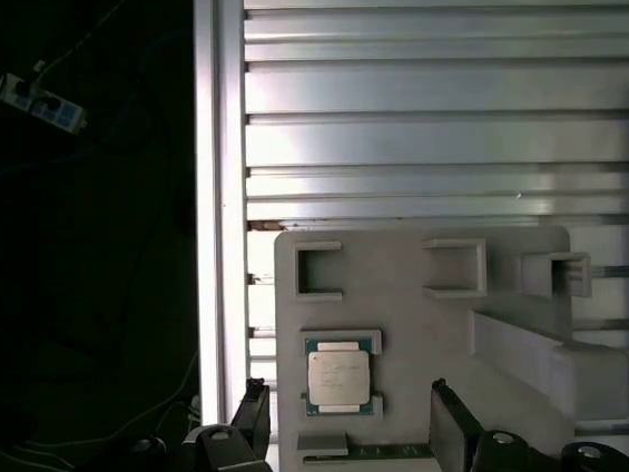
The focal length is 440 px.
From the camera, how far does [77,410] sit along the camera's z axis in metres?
1.150

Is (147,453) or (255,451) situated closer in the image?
(147,453)

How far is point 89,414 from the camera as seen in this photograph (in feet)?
3.768

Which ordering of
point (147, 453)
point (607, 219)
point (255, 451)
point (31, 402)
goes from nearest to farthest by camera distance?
point (147, 453) < point (255, 451) < point (607, 219) < point (31, 402)

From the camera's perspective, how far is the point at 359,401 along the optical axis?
0.303 meters

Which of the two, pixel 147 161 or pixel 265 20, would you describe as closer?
pixel 265 20

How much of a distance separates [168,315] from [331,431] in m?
0.926

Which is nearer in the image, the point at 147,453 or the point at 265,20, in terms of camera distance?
the point at 147,453

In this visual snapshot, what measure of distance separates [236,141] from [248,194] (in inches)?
1.57

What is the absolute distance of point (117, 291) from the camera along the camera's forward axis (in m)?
1.155

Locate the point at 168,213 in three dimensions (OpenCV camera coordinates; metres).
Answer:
(-0.381, -0.059, 1.160)

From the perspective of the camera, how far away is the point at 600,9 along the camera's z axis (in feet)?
1.087

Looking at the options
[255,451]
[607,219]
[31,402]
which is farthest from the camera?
[31,402]

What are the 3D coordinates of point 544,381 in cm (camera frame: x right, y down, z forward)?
(10.8, 6.8, 20.1)

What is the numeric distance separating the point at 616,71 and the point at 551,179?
95 mm

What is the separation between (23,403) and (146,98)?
86.9cm

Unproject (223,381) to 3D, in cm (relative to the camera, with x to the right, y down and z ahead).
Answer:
(-6.8, 10.9, 32.7)

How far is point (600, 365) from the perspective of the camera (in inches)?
7.06

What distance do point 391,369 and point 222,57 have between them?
264 millimetres

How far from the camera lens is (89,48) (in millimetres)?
1179

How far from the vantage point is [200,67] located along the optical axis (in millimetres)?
334

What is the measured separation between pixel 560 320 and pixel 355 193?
17.8 centimetres

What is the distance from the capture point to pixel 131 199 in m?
1.162
